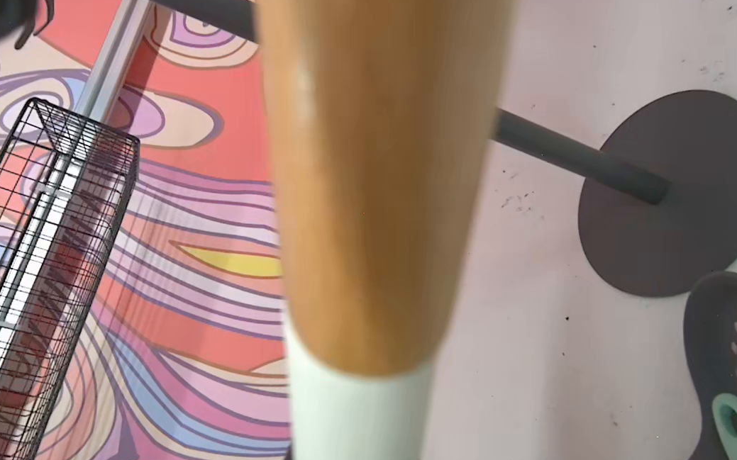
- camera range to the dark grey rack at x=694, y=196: 13 inches
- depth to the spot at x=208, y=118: 24 inches
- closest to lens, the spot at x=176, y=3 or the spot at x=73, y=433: the spot at x=176, y=3
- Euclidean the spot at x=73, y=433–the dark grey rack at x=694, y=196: 24 inches
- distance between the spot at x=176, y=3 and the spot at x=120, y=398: 18 inches
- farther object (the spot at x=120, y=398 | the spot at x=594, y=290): the spot at x=120, y=398
